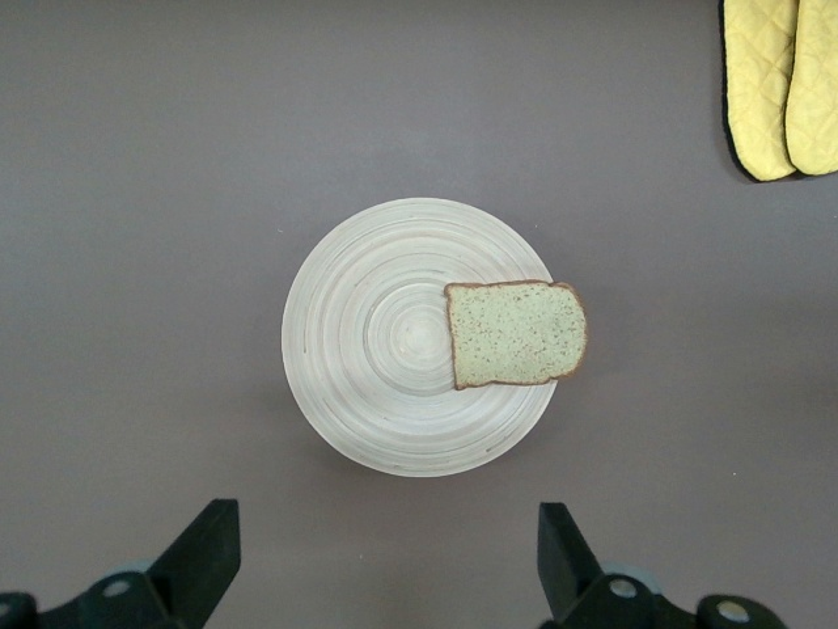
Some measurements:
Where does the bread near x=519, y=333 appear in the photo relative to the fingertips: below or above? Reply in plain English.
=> The bread near x=519, y=333 appears above the fingertips in the photo.
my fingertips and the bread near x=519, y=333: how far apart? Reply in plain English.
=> Distance from the fingertips to the bread near x=519, y=333: 15.1 inches.
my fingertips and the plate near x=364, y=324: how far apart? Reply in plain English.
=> Distance from the fingertips to the plate near x=364, y=324: 15.8 inches.
